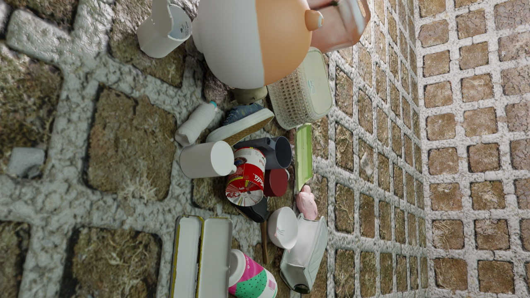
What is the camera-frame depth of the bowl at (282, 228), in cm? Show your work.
Opposite edges: (284, 206), (284, 249)
Real size across the line of sight: about 11.8 cm
Size in pixels = 249 - 206 = 43 px
Focal length: about 380 px
Distance from the camera = focal length * real size / size in pixels = 380 * 11.8 / 43 = 104.3 cm
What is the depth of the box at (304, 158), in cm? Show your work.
Opposite edges: (303, 124), (303, 185)
Real size across the line of sight: about 19.1 cm
Size in pixels = 185 - 124 = 61 px
Distance from the camera = focal length * real size / size in pixels = 380 * 19.1 / 61 = 119.0 cm
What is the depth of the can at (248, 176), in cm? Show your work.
Opposite edges: (248, 147), (243, 206)
Real size across the line of sight: about 14.2 cm
Size in pixels = sqrt((248 - 243)^2 + (206 - 147)^2) = 59 px
Distance from the camera = focal length * real size / size in pixels = 380 * 14.2 / 59 = 91.5 cm
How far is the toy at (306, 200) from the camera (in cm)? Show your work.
Opposite edges: (304, 185), (313, 220)
Real size across the line of sight: about 11.5 cm
Size in pixels = sqrt((313 - 304)^2 + (220 - 185)^2) = 36 px
Distance from the camera = focal length * real size / size in pixels = 380 * 11.5 / 36 = 121.4 cm
